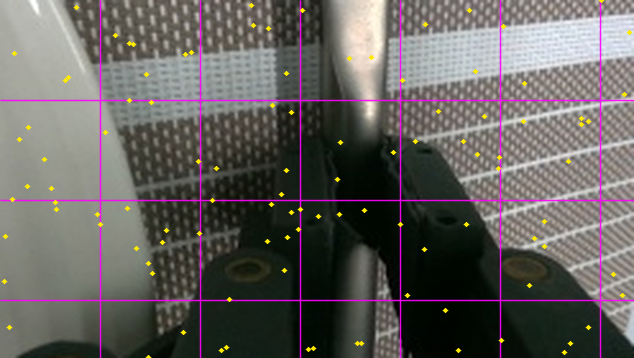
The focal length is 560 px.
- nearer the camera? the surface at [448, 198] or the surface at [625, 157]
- The surface at [448, 198].
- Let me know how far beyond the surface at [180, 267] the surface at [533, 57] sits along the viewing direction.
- 0.024 meters.
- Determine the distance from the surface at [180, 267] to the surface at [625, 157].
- 0.131 meters.
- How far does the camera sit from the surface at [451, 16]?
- 0.117 meters.
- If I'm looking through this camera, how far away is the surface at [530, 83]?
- 0.135 meters.
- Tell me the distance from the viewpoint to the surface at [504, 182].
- 0.143 meters.
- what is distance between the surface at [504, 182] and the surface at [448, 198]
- 0.072 meters.
